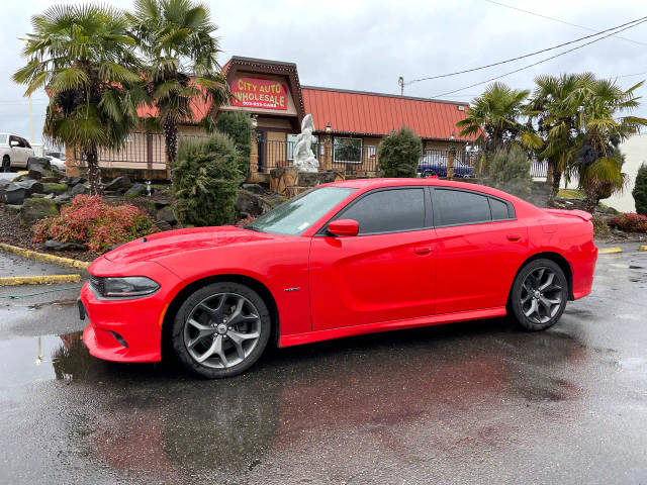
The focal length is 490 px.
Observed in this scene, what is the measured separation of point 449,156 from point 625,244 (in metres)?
8.34

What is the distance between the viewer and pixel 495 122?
687 inches

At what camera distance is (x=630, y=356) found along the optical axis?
437cm

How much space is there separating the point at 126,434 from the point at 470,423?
2.09m

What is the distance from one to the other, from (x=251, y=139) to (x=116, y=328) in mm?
12728

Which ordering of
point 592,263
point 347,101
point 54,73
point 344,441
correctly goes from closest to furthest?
point 344,441 → point 592,263 → point 54,73 → point 347,101

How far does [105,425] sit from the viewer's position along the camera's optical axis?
3.01 m

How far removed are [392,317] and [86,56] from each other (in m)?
9.29

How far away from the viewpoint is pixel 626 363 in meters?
4.19

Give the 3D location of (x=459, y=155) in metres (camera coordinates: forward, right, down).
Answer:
(22.86, 6.30, -4.05)

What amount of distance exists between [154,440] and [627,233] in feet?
56.6

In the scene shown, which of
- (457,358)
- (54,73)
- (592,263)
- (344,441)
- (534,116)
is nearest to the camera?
(344,441)

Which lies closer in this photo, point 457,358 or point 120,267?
point 120,267

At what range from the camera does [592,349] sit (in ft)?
15.0

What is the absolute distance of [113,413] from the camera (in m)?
3.16

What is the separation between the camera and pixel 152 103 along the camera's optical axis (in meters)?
11.9

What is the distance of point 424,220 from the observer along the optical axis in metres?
4.44

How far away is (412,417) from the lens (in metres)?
3.16

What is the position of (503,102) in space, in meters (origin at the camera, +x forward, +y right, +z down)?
(17.45, 6.39, -4.95)

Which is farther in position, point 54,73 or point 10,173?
point 10,173

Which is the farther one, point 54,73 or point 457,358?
point 54,73

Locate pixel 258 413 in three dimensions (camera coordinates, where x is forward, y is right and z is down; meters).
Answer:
(3.19, -0.42, 1.11)

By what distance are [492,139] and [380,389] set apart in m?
16.2
